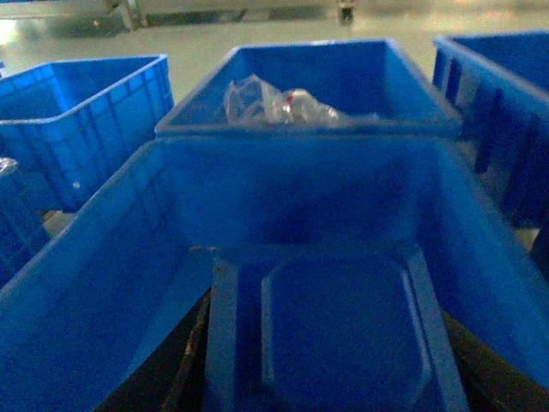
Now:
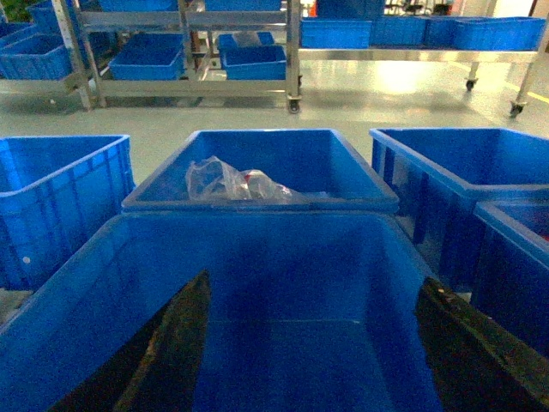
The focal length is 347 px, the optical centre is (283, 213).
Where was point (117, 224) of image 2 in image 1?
[150, 150]
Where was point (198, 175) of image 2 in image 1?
[237, 97]
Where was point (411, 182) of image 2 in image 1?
[479, 100]
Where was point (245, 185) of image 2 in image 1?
[287, 107]
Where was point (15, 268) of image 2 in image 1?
[67, 192]
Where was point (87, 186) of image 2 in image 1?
[128, 110]
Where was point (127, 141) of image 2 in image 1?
[164, 61]
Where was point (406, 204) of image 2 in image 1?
[471, 127]
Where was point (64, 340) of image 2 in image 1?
[105, 264]
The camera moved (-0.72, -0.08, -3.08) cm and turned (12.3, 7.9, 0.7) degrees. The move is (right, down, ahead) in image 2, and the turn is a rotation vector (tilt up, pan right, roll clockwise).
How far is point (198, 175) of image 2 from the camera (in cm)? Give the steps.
In image 1: (237, 97)
Lens distortion: small
With the camera's turn undone = (237, 97) rotated by (-12.3, -7.9, -0.7) degrees = (189, 174)
Shift in x = 189 - 198 = -9 px, too small to triangulate
Estimated depth ≈ 67.4 cm
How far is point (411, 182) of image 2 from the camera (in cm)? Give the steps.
In image 1: (479, 100)
Lens distortion: small
With the camera's turn undone = (479, 100) rotated by (-12.3, -7.9, -0.7) degrees = (412, 181)
Shift in x = 412 - 411 = 1 px, too small to triangulate
Estimated depth ≈ 62.8 cm
